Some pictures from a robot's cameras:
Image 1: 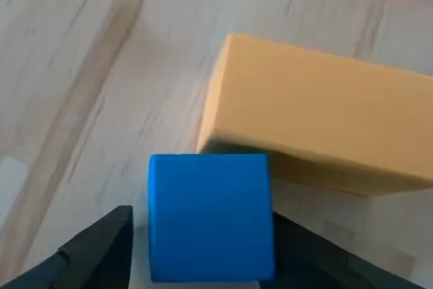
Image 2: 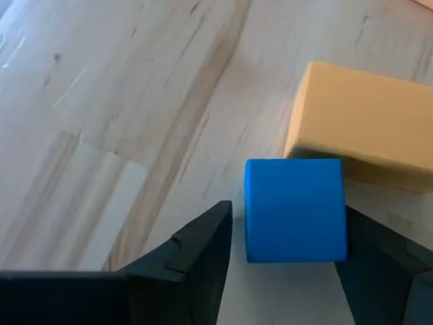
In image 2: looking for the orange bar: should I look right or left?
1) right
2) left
1
